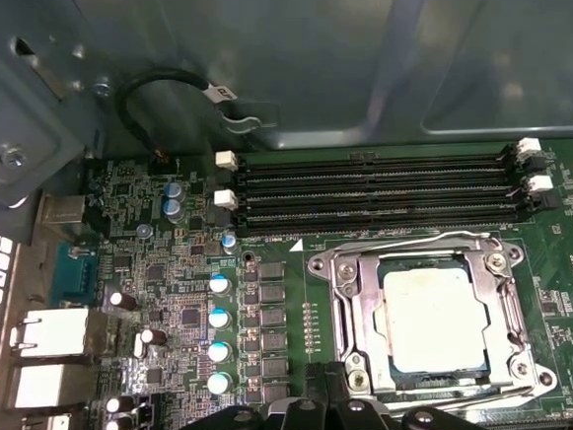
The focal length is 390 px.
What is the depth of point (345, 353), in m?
0.167
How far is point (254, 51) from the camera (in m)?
0.148
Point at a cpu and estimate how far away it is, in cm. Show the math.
Pixel: (435, 320)
Endpoints: (431, 268), (441, 371)
Size in the image = sqrt((441 - 431)**2 + (371 - 268)**2) = 103 px
Real size ~ 4.4 cm
Depth = focal length * real size / size in the image = 390 * 4.4 / 103 = 16.7 cm
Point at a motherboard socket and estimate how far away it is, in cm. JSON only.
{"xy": [346, 316], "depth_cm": 17.2}
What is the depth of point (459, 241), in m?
0.185
